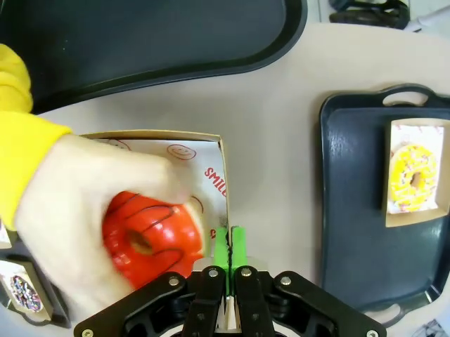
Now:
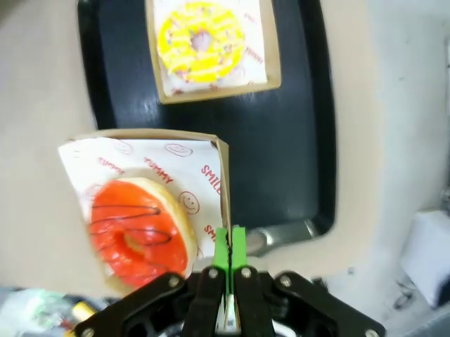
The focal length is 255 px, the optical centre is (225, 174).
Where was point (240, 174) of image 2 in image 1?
[401, 267]
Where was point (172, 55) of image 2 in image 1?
[403, 192]
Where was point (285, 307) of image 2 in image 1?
on the gripper
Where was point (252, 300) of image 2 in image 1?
on the gripper
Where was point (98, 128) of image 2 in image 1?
[327, 241]
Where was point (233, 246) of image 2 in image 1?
on the gripper
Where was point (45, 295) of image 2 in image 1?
out of view
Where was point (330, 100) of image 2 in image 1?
out of view
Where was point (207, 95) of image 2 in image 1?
[410, 220]
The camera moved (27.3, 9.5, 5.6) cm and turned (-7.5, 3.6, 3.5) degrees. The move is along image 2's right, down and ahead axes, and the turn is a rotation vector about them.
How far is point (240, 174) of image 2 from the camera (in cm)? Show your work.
In image 1: (401, 267)
Lens distortion: too large to triangulate
Depth ~ 32.8 cm
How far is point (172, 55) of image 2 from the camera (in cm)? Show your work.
In image 1: (403, 192)
Lens distortion: too large to triangulate
Depth ~ 24.1 cm
